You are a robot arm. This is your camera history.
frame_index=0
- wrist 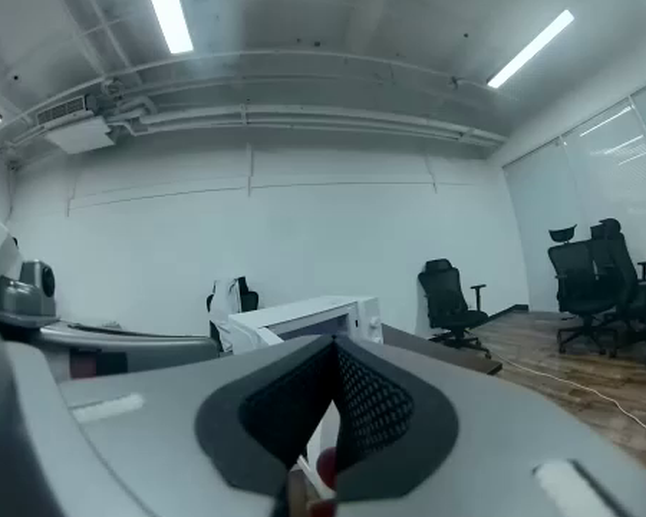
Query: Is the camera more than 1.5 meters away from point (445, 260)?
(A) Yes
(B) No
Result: (A) Yes
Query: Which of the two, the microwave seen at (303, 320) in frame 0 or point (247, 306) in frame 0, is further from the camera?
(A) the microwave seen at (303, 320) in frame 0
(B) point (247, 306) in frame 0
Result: (B) point (247, 306) in frame 0
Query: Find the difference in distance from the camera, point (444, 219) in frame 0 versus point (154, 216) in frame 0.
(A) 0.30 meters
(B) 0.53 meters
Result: (B) 0.53 meters
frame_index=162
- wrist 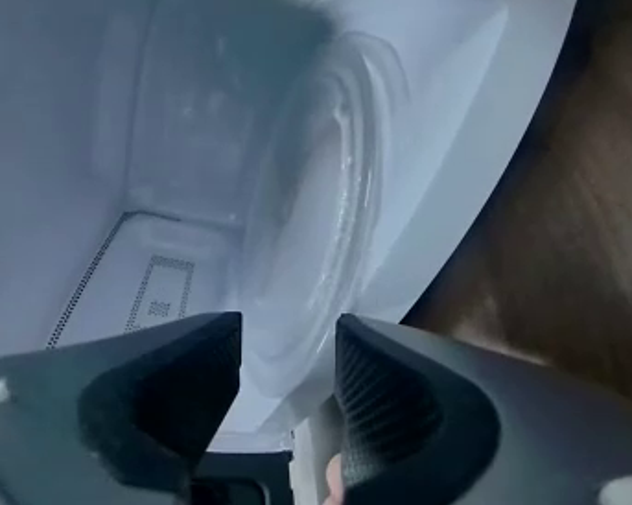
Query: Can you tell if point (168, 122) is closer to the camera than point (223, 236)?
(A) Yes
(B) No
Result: (A) Yes
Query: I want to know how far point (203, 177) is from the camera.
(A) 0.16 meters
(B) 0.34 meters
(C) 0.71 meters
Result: (B) 0.34 meters
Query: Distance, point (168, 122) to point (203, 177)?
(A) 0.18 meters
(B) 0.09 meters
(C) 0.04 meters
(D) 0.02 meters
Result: (B) 0.09 meters
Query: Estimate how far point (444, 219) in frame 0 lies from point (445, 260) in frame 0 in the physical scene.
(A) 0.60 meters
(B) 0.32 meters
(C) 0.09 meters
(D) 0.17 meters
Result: (A) 0.60 meters
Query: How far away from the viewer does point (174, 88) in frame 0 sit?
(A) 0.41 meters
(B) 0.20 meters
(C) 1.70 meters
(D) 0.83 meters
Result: (C) 1.70 meters
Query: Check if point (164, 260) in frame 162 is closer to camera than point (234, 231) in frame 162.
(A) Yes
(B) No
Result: (A) Yes
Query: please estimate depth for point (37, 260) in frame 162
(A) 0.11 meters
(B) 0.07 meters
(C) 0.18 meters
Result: (C) 0.18 meters
